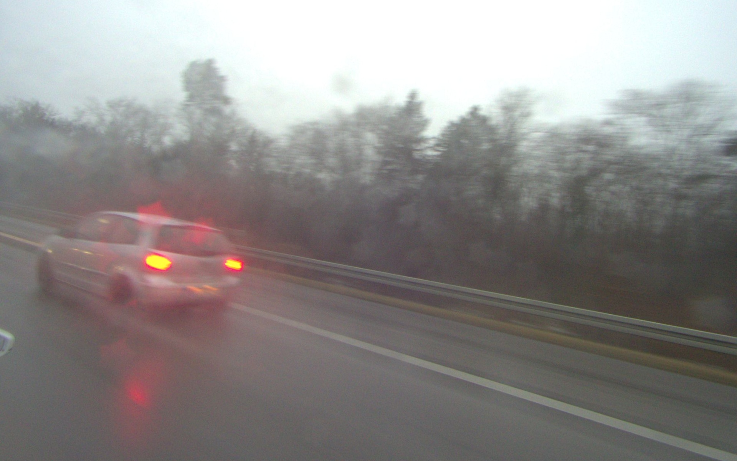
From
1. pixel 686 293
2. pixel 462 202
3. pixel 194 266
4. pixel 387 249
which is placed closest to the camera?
pixel 194 266

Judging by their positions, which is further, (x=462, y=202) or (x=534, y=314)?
(x=462, y=202)

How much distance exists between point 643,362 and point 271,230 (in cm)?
726

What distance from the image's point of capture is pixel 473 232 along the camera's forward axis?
25396 millimetres

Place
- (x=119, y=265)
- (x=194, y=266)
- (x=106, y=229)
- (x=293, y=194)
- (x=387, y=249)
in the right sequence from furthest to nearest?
(x=293, y=194) > (x=387, y=249) > (x=106, y=229) > (x=119, y=265) > (x=194, y=266)

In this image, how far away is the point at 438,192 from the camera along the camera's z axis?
28.2 meters

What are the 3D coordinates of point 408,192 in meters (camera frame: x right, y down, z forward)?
(2.82, -3.44, 28.11)

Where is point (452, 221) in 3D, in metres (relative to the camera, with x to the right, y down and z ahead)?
(5.61, -1.27, 25.71)

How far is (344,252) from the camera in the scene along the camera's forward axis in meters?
16.2

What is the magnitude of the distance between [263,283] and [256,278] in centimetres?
14

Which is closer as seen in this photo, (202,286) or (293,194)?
(202,286)

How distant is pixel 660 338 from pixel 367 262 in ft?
33.7

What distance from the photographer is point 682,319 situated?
1103cm

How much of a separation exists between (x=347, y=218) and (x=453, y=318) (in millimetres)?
22061

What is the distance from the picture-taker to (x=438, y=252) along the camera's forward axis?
14.1 meters

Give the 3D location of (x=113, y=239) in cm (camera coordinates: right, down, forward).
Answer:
(-366, -3, 540)

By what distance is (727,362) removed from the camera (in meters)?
9.91

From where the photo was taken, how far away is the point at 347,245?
667 inches

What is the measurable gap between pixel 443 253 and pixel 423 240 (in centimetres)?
90

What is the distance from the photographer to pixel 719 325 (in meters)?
10.1

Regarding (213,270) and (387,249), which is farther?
(387,249)

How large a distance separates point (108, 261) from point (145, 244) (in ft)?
2.68

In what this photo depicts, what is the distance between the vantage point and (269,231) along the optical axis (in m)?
5.21
